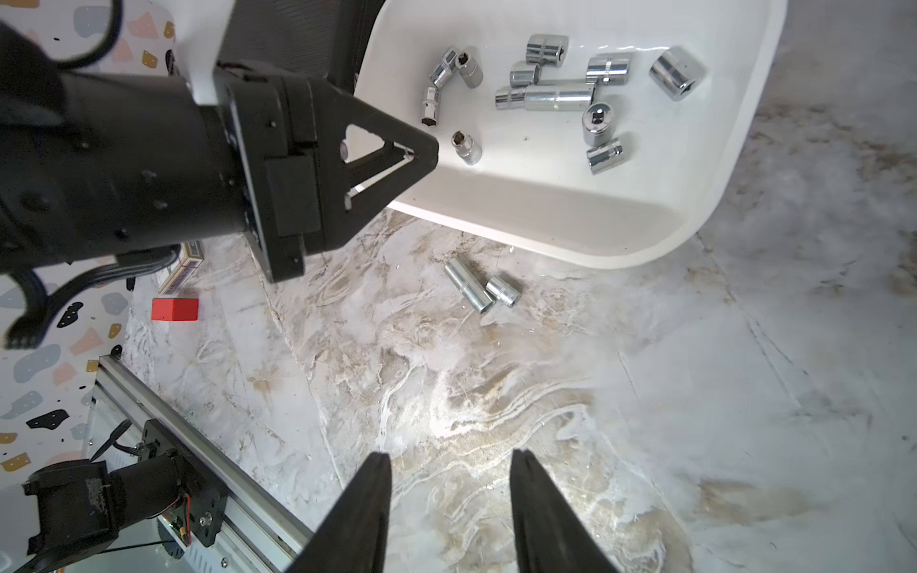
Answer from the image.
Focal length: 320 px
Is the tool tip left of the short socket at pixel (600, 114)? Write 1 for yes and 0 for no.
1
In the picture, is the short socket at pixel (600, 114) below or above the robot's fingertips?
above
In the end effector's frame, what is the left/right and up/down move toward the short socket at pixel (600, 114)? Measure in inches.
3.8 inches to the right, 3.4 inches up
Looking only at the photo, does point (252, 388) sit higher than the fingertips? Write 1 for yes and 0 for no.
1
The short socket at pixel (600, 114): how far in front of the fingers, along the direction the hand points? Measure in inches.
around 7.0 inches
